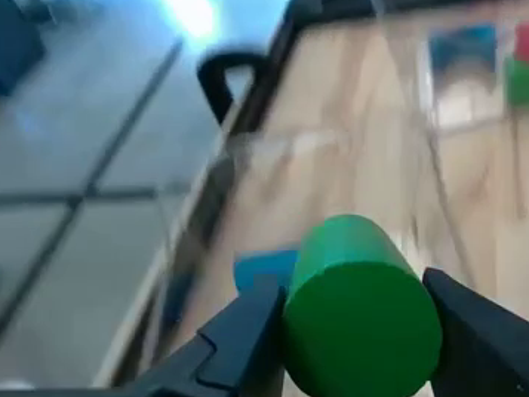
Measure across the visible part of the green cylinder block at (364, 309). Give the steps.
Physical size ≈ 2.9 cm
Edge pixels: (284, 366), (415, 274)
Size in the image = sqrt((415 - 284)^2 + (366 - 274)^2) = 160 px
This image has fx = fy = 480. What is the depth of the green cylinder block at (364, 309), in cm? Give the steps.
Depth = focal length * physical size / size in the image = 480 * 2.9 / 160 = 8.7 cm
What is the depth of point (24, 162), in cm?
246.3
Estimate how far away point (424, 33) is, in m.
0.535
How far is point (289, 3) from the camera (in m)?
0.639
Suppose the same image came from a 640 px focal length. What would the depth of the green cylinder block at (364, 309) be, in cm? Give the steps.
Depth = focal length * physical size / size in the image = 640 * 2.9 / 160 = 11.6 cm
